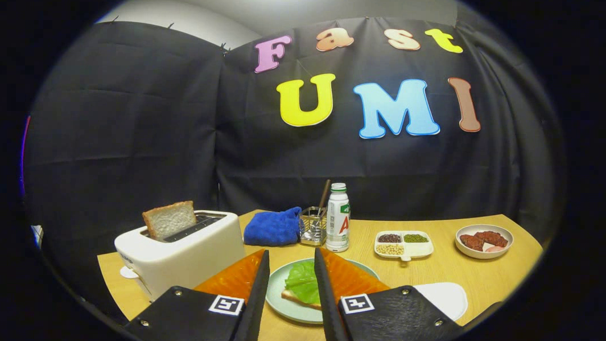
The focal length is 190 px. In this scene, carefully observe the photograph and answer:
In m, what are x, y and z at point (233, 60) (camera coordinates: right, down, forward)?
(-0.478, -0.902, 1.024)

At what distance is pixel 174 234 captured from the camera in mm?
212

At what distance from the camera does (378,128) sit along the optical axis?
72.3 centimetres

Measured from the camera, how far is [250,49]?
3.187 feet

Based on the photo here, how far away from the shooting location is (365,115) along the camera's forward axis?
29.21 inches

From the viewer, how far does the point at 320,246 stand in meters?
0.49

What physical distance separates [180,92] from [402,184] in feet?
4.10

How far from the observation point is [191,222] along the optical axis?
275mm

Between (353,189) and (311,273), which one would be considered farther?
(353,189)

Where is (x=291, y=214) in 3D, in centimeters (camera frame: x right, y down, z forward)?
(-3.6, 16.4, 58.6)

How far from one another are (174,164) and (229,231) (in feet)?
2.67

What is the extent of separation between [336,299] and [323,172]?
76.9 cm

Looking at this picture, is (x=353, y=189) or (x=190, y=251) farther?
(x=353, y=189)

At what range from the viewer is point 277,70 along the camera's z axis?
914mm

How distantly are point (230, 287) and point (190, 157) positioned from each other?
105.2 centimetres

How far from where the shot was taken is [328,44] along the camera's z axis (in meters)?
0.79

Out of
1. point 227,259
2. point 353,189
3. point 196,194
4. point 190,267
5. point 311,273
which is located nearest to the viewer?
point 190,267

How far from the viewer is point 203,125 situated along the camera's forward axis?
0.99m

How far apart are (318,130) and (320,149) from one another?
104 millimetres

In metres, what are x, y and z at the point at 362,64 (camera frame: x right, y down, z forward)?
(0.290, -0.586, 0.727)

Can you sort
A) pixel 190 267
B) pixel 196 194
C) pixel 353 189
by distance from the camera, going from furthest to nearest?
pixel 196 194
pixel 353 189
pixel 190 267

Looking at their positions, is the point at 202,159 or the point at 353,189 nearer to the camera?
the point at 353,189

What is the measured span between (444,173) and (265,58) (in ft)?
3.92
